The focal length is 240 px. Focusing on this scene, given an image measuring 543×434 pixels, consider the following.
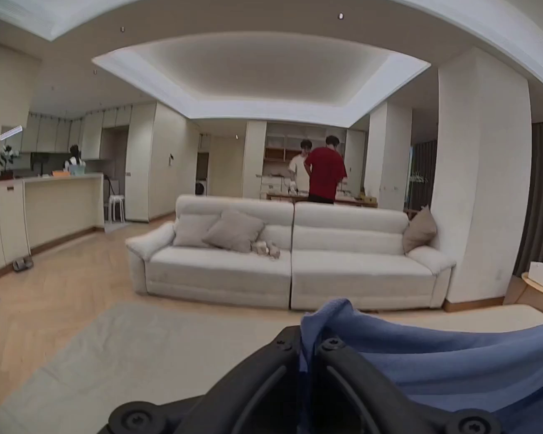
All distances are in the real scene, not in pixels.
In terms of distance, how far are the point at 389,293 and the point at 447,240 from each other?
736 mm

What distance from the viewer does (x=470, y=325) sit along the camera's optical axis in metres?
0.633

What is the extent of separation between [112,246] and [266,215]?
2.269 meters

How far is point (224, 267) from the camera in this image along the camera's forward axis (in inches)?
63.98

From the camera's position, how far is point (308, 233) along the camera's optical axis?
210.6 cm

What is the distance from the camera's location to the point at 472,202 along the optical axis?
1.335 metres

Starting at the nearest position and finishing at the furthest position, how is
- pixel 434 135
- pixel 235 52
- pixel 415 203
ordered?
pixel 235 52, pixel 434 135, pixel 415 203

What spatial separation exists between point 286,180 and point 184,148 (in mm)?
2633

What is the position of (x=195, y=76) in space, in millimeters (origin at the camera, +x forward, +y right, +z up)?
(3411, -1343, 2331)

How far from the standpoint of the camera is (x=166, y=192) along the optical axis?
485.2cm

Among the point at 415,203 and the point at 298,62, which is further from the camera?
the point at 415,203

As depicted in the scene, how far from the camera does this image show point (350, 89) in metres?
3.529

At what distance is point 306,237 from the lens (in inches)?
82.35

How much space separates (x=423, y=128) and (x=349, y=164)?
1.935 meters

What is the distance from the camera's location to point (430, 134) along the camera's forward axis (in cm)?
425.4

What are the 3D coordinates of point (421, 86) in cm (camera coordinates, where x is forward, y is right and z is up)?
(225.7, 179.4, 169.5)

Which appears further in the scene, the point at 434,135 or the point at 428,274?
the point at 434,135

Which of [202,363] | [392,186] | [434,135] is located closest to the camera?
[202,363]

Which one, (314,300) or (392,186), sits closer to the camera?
(314,300)

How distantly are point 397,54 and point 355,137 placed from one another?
10.354 feet

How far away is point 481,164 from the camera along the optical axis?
1.268 metres

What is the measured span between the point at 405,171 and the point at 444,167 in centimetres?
160.5

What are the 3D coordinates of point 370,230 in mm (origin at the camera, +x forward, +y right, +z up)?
(2093, 939, -124)
